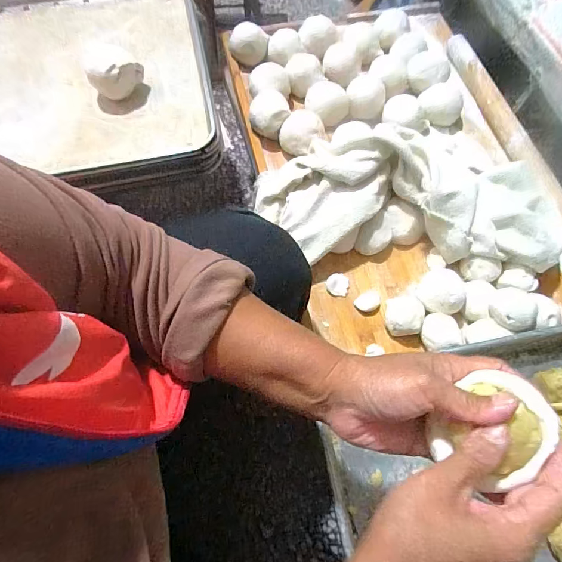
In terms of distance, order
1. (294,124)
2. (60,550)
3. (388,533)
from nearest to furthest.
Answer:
(60,550) → (388,533) → (294,124)

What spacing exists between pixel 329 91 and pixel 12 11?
517 mm

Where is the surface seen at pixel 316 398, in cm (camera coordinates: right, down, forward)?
(2.6, 8.6, 28.1)

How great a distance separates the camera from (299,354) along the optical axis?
0.28m

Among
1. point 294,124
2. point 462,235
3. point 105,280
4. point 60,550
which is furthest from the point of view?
point 294,124

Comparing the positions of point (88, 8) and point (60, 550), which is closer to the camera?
point (60, 550)

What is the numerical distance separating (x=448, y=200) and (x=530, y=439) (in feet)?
1.07

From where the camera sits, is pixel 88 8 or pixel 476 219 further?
pixel 88 8

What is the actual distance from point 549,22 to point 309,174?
0.48 m

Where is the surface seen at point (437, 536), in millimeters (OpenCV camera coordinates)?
(86, 140, 211)

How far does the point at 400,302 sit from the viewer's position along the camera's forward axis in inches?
19.31

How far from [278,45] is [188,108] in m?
0.26

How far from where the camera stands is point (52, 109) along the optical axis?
54.5 centimetres

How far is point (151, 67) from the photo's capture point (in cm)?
56.5

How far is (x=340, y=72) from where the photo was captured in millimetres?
640

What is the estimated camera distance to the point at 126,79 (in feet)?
1.70

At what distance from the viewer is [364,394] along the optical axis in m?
0.26

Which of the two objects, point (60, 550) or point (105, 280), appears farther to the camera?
point (105, 280)

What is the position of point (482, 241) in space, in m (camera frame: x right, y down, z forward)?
(0.257, -0.050, 0.488)

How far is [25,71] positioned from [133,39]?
0.17m

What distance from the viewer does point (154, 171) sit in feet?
1.59

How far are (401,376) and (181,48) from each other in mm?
577

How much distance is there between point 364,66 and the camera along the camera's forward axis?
2.210 ft
